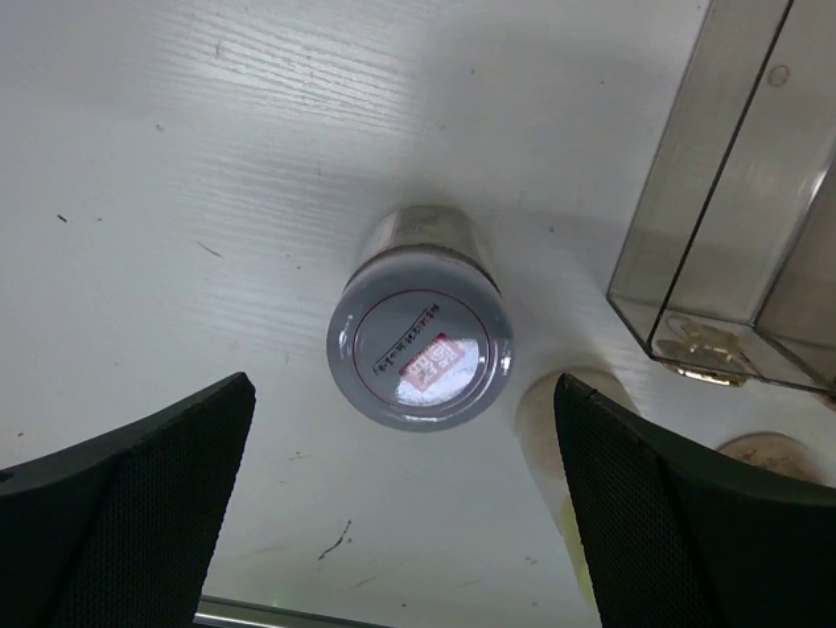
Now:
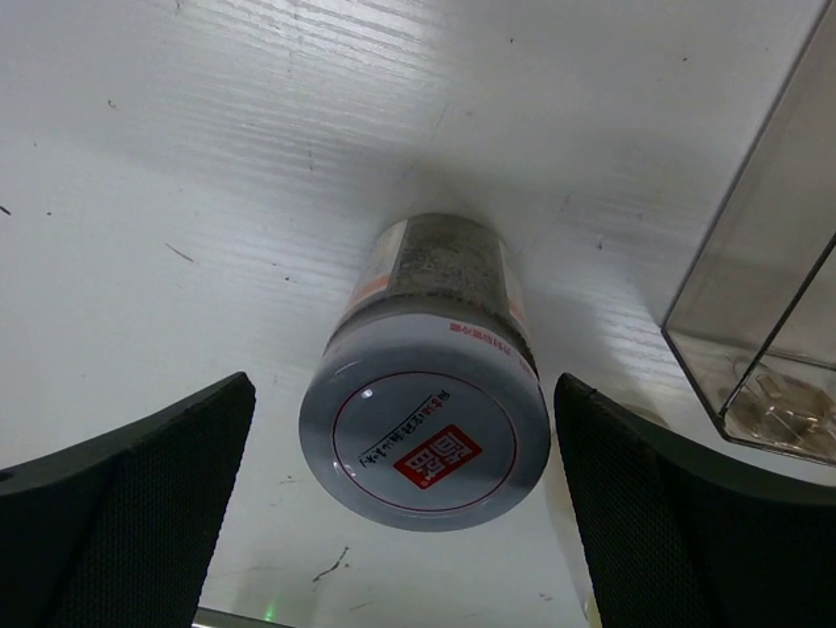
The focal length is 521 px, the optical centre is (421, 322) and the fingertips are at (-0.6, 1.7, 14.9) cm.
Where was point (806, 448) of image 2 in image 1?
[715, 365]
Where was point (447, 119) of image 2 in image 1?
[425, 132]
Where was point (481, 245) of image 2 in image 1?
[458, 224]
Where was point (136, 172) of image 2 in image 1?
[175, 182]
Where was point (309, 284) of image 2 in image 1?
[316, 270]
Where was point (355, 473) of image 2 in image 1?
[370, 381]
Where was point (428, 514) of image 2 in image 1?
[425, 415]
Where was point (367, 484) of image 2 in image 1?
[379, 390]
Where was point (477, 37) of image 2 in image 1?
[446, 70]
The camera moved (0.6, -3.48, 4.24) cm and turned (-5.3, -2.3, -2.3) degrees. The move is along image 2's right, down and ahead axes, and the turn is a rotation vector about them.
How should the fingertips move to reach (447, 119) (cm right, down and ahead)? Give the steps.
Match in image 1: (425, 132)
Lens distortion: small
Corrected for the turn = (425, 132) rotated by (5.3, 2.3, 2.3) degrees = (455, 76)
Disparity in y = 76 − 119 = -43 px
Pixels from centre = 76 − 322 = -246 px
Depth = (focal length × move down − pixels from centre × move ahead) ÷ disparity = (521 × (-3.48) − (-246) × 4.24) ÷ (-43) = (-1813.08 − (-1043.04)) ÷ (-43) = -770.04 ÷ (-43) = 17.9 cm
Right of the camera = (x − centre x) × depth ÷ focal length = (447 − 421) × 17.9 ÷ 521 = 0.9 cm
Down from the camera = (y − centre y) × depth ÷ focal length = (119 − 322) × 17.9 ÷ 521 = -7.0 cm
Offset = (right, down, depth) − fingertips = (0.9, -7.0, 17.9) − (-0.6, 1.7, 14.9) = (1.5, -8.7, 3.0) cm
Between the fingers? no
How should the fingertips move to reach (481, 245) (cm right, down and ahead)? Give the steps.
Match in image 1: (458, 224)
Lens distortion: small
Corrected for the turn = (458, 224) rotated by (5.3, 2.3, 2.3) degrees = (485, 175)
Disparity in y = 175 − 245 = -70 px
Pixels from centre = 175 − 322 = -147 px
Depth = (focal length × move down − pixels from centre × move ahead) ÷ disparity = (521 × (-3.48) − (-147) × 4.24) ÷ (-70) = (-1813.08 − (-623.28)) ÷ (-70) = -1189.8 ÷ (-70) = 17.0 cm
Right of the camera = (x − centre x) × depth ÷ focal length = (481 − 421) × 17.0 ÷ 521 = 2.0 cm
Down from the camera = (y − centre y) × depth ÷ focal length = (245 − 322) × 17.0 ÷ 521 = -2.5 cm
Offset = (right, down, depth) − fingertips = (2.0, -2.5, 17.0) − (-0.6, 1.7, 14.9) = (2.6, -4.2, 2.1) cm
Between the fingers? no
